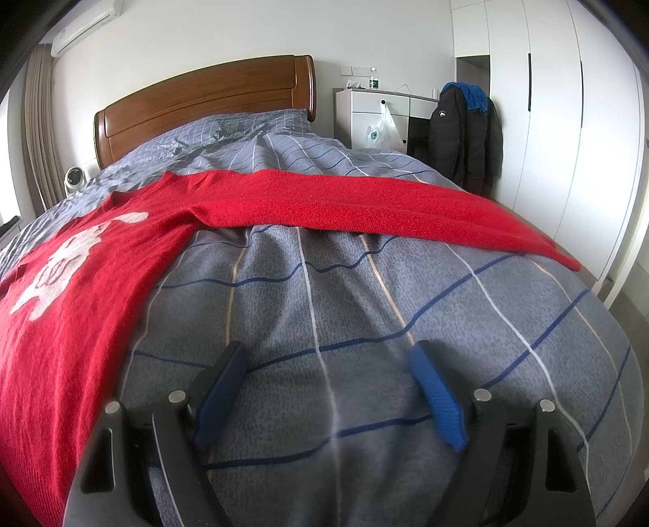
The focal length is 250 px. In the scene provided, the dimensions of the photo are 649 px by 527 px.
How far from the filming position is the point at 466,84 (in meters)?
1.06

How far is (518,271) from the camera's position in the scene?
0.11 metres

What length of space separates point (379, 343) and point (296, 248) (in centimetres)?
7.7

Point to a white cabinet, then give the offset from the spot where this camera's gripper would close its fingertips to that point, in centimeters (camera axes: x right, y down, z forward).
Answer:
(377, 113), offset (30.5, -103.9, 113.7)

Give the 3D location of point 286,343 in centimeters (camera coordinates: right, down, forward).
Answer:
(-1.8, 2.8, 10.4)

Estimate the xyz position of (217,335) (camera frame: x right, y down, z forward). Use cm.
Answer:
(-5.1, 2.7, 10.7)

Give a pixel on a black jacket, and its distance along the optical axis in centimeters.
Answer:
(467, 134), 123.6 centimeters

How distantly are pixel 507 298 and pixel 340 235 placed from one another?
110 mm

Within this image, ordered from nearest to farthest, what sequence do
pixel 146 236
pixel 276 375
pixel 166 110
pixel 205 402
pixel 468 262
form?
pixel 205 402 → pixel 276 375 → pixel 468 262 → pixel 146 236 → pixel 166 110

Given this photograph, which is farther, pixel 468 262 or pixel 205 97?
pixel 205 97

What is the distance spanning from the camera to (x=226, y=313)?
117 millimetres

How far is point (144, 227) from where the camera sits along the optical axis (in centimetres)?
19.4

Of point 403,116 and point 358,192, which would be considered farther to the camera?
point 403,116

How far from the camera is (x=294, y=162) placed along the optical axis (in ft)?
1.11

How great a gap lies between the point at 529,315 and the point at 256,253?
0.502 feet

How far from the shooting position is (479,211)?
15.7 cm

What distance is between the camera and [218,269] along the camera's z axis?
141 mm

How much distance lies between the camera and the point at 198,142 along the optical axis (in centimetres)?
100.6

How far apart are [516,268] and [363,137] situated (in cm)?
151.2
